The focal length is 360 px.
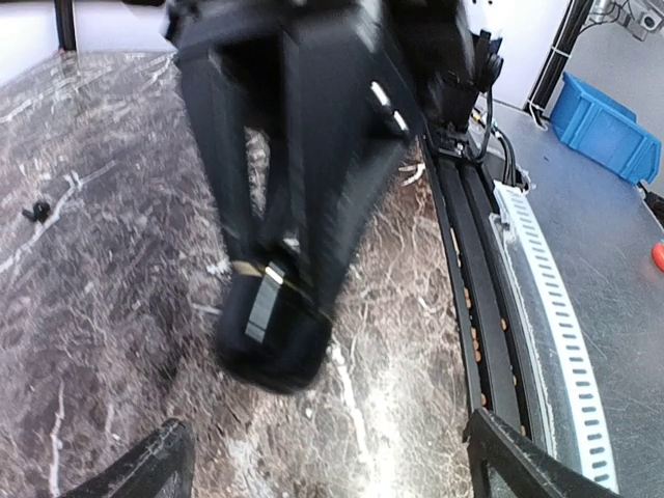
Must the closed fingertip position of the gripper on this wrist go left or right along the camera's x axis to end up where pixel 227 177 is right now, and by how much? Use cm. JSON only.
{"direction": "left", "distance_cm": 3.0}

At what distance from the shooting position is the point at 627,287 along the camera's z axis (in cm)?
29.7

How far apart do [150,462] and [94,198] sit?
0.263m

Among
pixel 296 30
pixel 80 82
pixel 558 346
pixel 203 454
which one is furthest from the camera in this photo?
pixel 80 82

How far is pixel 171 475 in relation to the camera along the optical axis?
7.8 centimetres

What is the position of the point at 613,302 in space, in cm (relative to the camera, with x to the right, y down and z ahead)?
(29.6, 5.3, 27.7)

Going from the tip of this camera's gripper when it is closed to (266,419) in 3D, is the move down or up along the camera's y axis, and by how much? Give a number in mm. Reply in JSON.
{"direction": "down", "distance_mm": 36}

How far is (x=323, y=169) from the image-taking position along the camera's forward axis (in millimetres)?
87

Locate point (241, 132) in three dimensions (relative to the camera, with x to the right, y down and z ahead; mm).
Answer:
(-24, -34, 97)

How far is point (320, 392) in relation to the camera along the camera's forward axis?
18.9 cm

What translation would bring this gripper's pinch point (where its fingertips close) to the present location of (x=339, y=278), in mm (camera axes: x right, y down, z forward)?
(2, -46, 15)

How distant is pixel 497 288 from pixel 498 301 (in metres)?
0.013

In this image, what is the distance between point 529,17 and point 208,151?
0.700m

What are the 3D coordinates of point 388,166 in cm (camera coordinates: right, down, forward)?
(2.2, -2.8, 11.7)

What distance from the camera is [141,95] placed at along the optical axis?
39.4 cm

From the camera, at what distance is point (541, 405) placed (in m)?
0.197

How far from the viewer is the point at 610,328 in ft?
0.829

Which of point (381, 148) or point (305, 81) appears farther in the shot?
point (381, 148)

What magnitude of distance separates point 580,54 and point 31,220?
1088mm

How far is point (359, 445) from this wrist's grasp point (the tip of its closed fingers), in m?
0.095

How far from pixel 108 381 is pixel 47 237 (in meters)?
0.140

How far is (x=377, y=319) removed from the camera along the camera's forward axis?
230 millimetres

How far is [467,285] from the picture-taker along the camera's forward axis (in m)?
0.269

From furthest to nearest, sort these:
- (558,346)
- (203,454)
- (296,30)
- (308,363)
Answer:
(558,346) → (203,454) → (308,363) → (296,30)

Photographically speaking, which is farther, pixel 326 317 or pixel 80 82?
pixel 80 82

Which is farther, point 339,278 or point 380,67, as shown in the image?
point 339,278

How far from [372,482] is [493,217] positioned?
269 mm
